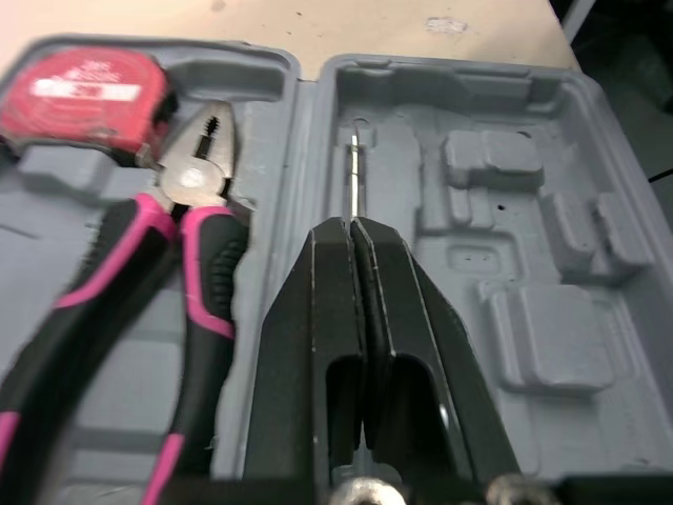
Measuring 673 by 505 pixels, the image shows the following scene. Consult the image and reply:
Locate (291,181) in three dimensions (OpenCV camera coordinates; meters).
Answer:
(-0.015, -0.023, 0.136)

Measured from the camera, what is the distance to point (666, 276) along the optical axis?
0.123 metres

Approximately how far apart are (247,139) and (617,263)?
0.129 metres

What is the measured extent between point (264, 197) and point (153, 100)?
6.2 centimetres

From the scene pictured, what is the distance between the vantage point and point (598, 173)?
0.494 feet

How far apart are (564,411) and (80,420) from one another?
0.422 feet

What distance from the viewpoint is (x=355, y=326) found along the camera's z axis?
61mm

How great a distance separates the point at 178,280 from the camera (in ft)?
0.420

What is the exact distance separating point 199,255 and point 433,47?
0.683 ft

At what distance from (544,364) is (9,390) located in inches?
5.16

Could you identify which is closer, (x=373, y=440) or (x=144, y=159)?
(x=373, y=440)

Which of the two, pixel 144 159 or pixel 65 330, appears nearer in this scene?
pixel 65 330

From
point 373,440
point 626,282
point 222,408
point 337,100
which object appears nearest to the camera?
point 373,440

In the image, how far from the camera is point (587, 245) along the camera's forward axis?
0.440ft

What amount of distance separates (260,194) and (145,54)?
8.9cm

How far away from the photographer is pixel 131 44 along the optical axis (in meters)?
0.172

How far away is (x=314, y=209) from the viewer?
0.128 m

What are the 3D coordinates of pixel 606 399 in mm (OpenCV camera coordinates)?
(74, 41, 112)

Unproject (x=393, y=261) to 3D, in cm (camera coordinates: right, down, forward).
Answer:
(1.0, 0.2, 7.2)

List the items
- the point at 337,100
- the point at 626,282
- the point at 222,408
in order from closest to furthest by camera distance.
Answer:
1. the point at 222,408
2. the point at 626,282
3. the point at 337,100

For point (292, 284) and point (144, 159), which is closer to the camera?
point (292, 284)

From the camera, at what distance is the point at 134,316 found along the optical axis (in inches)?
4.75

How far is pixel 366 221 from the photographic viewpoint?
9.7cm
